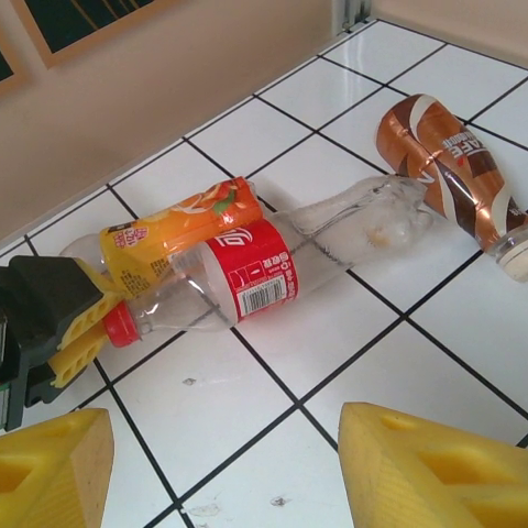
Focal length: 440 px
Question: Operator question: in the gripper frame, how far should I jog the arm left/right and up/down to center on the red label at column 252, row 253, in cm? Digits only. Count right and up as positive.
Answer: (2.2, -4.3)

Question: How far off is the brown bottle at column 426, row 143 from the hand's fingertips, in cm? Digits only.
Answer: 31.5

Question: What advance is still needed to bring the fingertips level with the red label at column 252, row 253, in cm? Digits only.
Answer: 18.5

